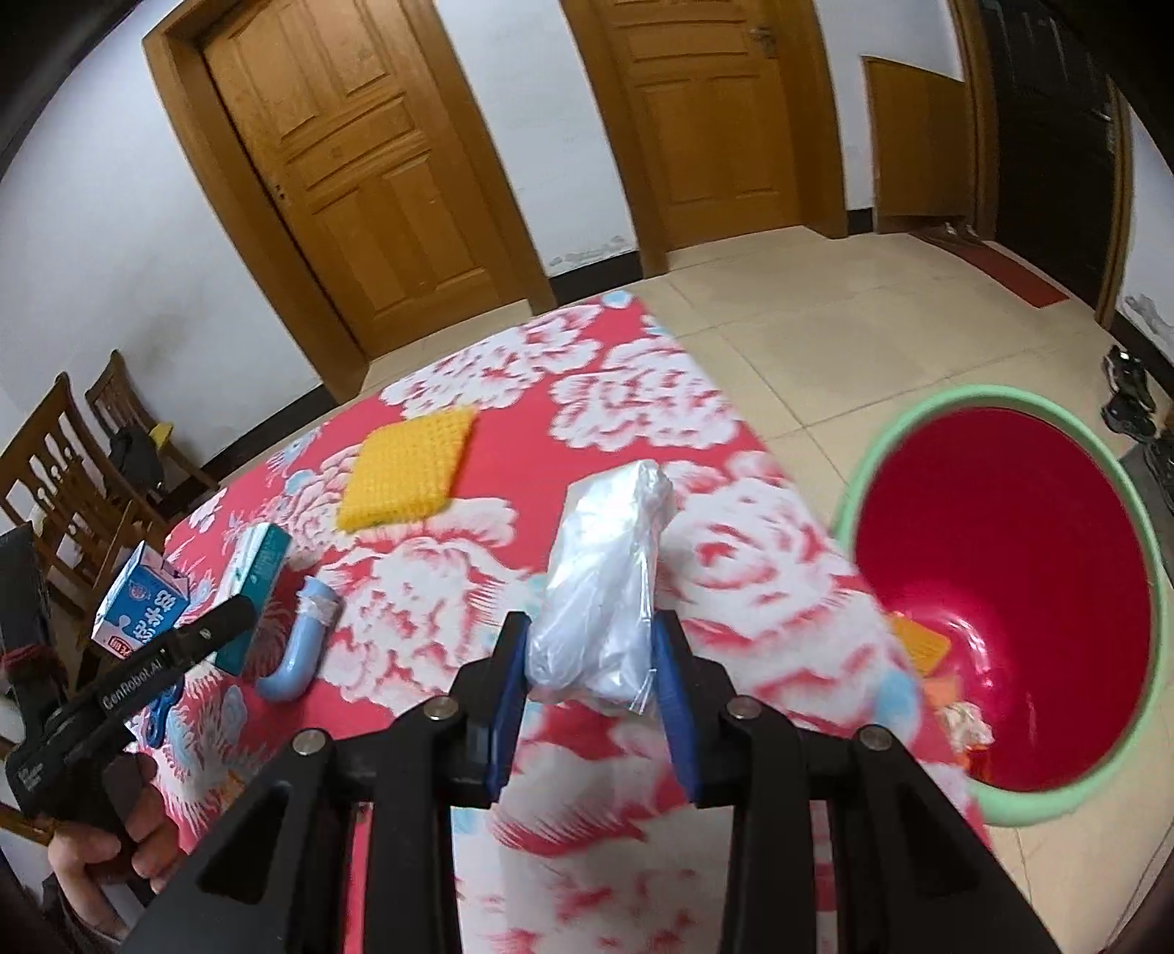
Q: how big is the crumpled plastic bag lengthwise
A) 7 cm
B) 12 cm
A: A
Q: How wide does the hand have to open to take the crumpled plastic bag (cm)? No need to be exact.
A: 3 cm
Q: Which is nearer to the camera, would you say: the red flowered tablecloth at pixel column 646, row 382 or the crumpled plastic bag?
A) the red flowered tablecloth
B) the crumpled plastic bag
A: B
